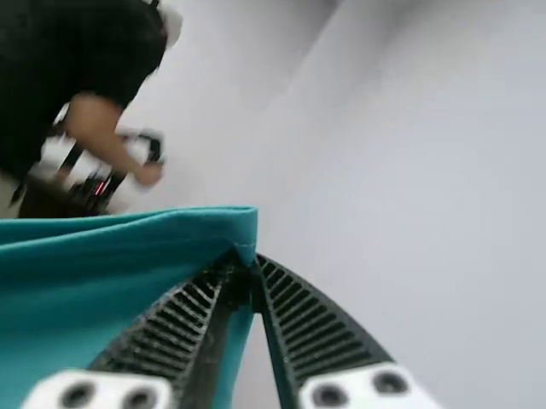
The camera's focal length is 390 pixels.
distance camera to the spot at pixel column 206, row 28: 5.7 feet.
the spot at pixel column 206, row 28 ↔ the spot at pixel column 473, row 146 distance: 4.2 feet.
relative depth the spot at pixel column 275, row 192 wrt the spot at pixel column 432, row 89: 1.4 feet.
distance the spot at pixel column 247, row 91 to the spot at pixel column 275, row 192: 1.9 feet.
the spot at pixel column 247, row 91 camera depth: 6.0 feet.
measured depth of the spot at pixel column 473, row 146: 2.9 feet.
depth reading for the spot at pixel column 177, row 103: 5.6 feet.
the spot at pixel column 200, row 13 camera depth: 5.6 feet.
